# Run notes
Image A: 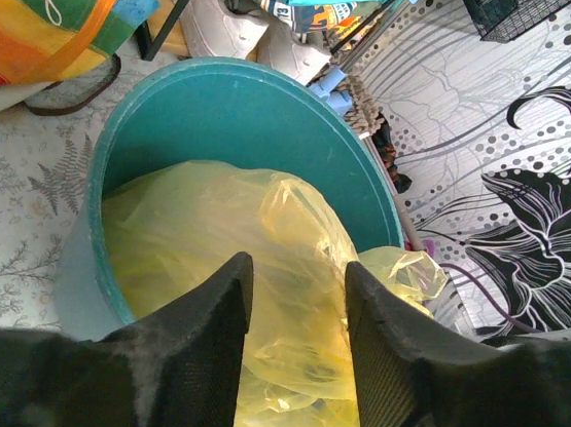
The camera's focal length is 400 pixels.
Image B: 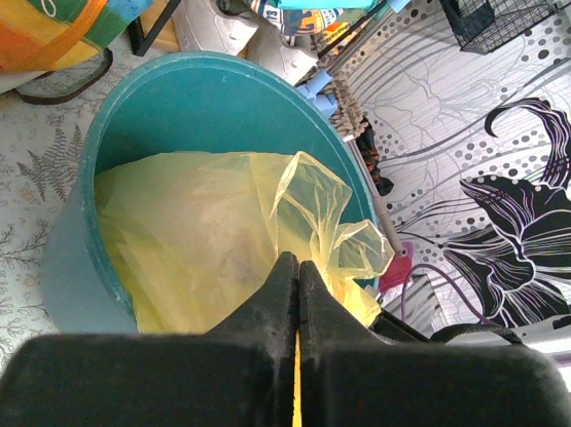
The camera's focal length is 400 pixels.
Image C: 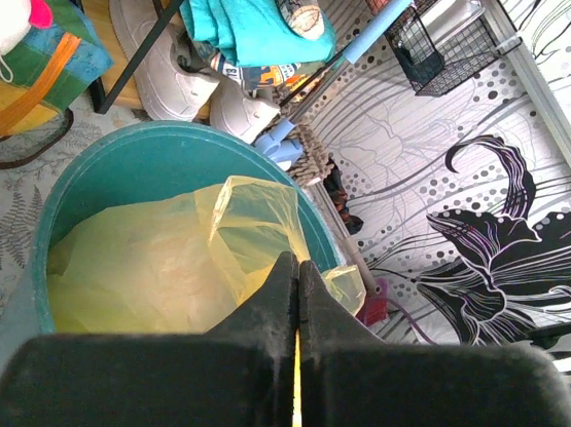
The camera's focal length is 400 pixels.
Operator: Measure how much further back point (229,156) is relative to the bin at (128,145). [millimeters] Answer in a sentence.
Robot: I'd say 69 millimeters.
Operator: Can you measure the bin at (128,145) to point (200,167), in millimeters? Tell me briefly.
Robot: Best guess: 82 millimeters.
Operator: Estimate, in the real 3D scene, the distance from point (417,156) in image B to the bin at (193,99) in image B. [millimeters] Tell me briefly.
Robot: Around 656 millimeters.
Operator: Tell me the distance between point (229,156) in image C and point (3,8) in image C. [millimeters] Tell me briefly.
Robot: Straight line: 313 millimeters.
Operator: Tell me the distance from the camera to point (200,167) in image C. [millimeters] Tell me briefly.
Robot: Somewhere near 358 millimeters.
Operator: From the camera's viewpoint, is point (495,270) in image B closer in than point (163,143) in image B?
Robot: no
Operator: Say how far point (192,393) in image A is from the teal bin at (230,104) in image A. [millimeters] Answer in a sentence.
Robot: I'd say 283 millimeters.
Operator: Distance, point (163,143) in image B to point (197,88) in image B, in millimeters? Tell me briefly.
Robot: About 71 millimeters, straight-line.
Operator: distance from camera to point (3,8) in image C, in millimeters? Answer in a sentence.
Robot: The depth is 438 millimeters.
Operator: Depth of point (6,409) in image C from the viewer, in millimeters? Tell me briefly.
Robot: 32 millimeters or so.
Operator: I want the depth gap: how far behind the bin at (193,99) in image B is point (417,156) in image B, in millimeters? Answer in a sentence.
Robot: That's about 544 millimeters.
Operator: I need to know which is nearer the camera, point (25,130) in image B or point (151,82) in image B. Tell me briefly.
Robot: Looks like point (151,82) in image B.
